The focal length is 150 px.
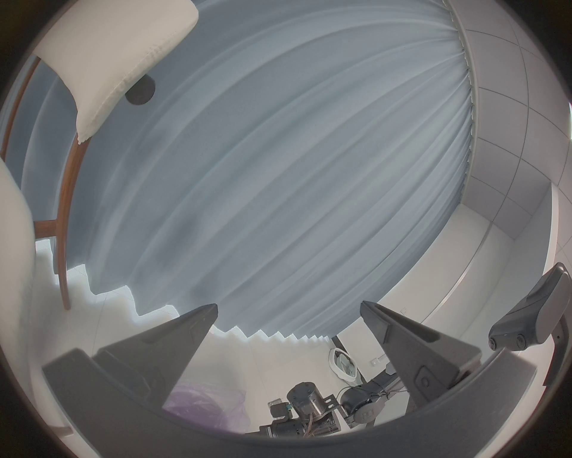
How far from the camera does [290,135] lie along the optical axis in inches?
13.12

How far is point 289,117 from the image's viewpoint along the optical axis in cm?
32.5

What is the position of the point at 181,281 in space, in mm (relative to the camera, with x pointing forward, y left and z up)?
(501, 397, -196)

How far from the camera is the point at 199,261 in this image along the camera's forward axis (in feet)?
1.567

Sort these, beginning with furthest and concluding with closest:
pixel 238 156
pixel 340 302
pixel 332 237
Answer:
pixel 340 302, pixel 332 237, pixel 238 156

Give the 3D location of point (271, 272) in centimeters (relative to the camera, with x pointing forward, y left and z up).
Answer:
(61.9, 6.1, -17.6)

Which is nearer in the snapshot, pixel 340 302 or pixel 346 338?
pixel 340 302

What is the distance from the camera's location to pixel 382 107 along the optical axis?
0.390m

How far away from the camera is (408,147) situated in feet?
1.726

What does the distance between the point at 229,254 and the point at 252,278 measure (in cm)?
16.8

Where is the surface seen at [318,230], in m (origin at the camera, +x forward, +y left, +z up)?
(0.590, -0.124, -0.004)

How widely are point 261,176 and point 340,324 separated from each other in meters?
1.662

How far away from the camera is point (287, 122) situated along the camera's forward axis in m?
0.328

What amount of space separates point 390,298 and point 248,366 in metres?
1.752

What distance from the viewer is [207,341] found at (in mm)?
630

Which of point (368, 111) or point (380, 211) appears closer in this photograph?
point (368, 111)

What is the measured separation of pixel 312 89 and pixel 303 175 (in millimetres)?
241

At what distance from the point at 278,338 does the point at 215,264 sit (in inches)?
36.17

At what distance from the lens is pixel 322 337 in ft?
5.114

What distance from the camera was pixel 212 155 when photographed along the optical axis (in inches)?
12.24

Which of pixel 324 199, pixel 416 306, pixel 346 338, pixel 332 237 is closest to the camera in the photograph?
pixel 324 199

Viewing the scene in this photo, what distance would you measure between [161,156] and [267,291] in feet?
2.025

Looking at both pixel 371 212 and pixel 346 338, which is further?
pixel 346 338
